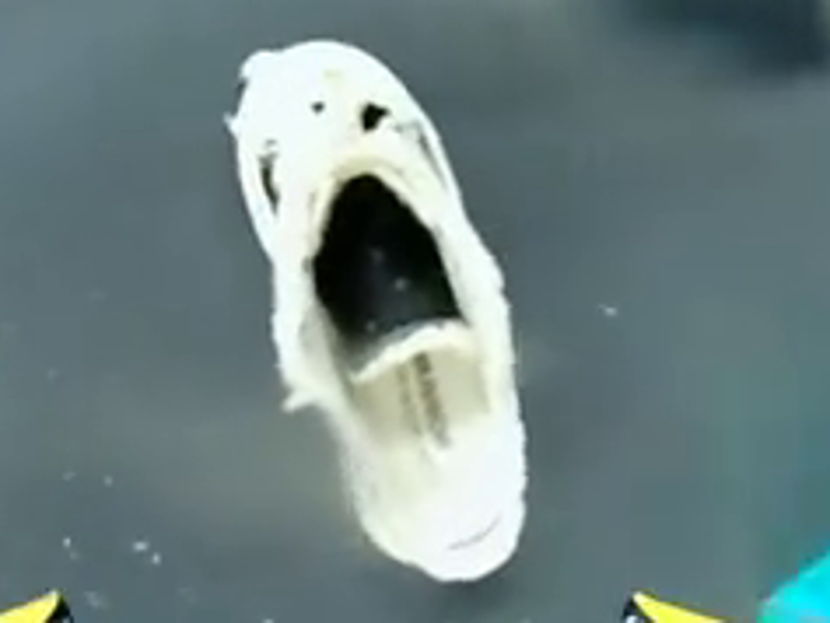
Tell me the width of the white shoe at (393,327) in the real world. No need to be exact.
9 cm
